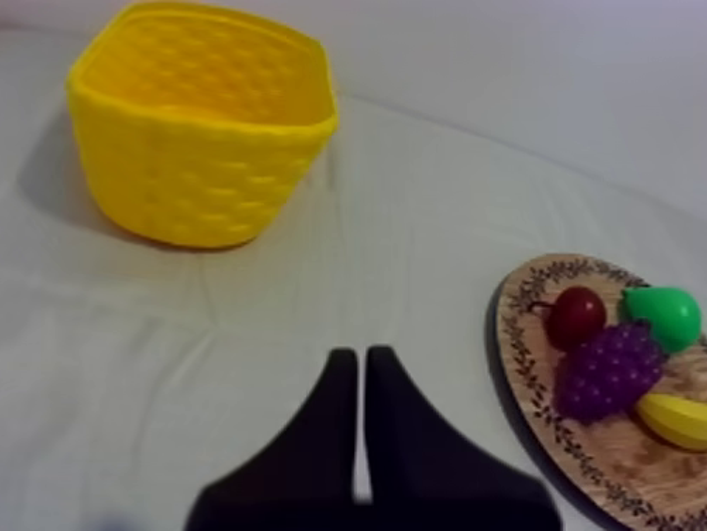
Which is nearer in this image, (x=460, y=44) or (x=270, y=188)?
(x=270, y=188)

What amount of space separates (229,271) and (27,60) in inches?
16.80

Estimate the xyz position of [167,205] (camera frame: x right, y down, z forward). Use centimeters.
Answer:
(-13.0, -4.2, 36.5)

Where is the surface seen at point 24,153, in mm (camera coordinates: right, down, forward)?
(-302, -104, 429)

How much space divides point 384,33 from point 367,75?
0.196ft

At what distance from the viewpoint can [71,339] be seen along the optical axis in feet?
1.035

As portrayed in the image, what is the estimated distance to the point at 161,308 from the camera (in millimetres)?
362

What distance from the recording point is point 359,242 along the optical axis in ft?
1.586

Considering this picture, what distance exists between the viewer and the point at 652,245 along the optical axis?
0.669 meters

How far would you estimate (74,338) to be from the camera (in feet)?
1.040

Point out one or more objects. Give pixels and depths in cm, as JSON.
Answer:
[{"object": "banana", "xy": [686, 417], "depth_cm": 38.3}, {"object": "round wooden board", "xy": [613, 458], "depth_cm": 37.2}, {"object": "green pear", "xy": [666, 314], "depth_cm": 46.2}, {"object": "yellow basket", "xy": [205, 134], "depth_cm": 32.3}, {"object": "small red fruit", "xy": [576, 317], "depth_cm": 43.7}]

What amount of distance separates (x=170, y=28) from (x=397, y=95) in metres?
0.313

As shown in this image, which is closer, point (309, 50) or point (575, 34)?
point (309, 50)

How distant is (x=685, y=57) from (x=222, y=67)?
0.611 m

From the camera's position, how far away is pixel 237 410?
323mm

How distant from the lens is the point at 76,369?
0.302 m

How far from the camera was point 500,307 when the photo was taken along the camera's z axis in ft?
1.481

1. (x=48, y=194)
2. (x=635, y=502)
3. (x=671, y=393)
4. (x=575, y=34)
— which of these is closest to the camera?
(x=635, y=502)
